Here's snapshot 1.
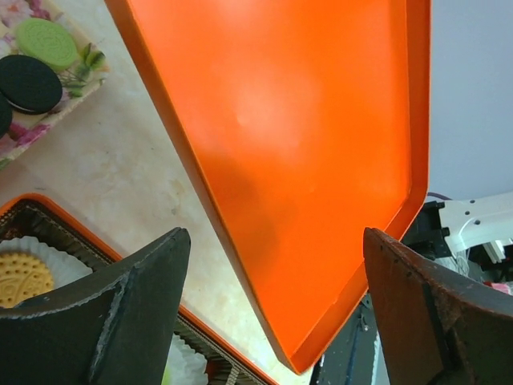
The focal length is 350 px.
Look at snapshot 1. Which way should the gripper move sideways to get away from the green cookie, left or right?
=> Right
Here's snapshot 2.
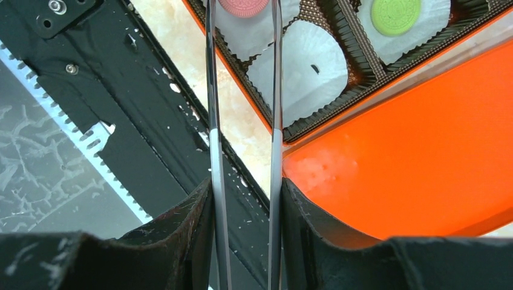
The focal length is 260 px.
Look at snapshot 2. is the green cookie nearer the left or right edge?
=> Right
